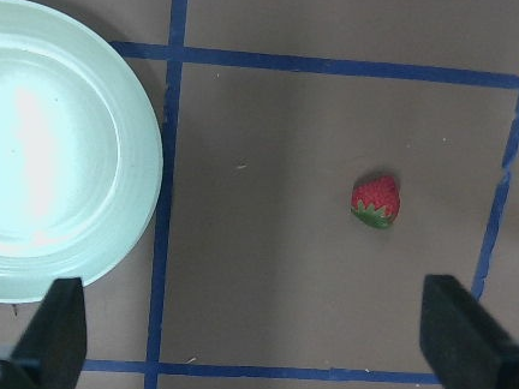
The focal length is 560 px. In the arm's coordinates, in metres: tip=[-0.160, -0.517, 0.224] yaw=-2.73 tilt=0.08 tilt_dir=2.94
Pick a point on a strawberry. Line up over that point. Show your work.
Strawberry: at (374, 198)
Spot straight below the gripper: (213, 129)
Offset right in the picture ≈ 0.104 m
Offset up in the picture ≈ -0.046 m
Picture right, in the arm's axes = (cos(yaw), sin(yaw)) = (cos(-2.73), sin(-2.73)) = (-0.916, -0.400)
Picture up, in the arm's axes = (-sin(yaw), cos(yaw)) = (0.400, -0.916)
Move = offset right · picture right + offset up · picture up = 0.104 · (-0.916, -0.400) + (-0.046) · (0.400, -0.916) = (-0.114, 0.001) m
New position = tip + move = (-0.160, -0.517) + (-0.114, 0.001) = (-0.274, -0.516) m
Distance to move = √((-0.114)² + 0.001²) = 0.114 m
Lined up before the move (within 0.02 m)? 0.114 ≥ 0.02, so no
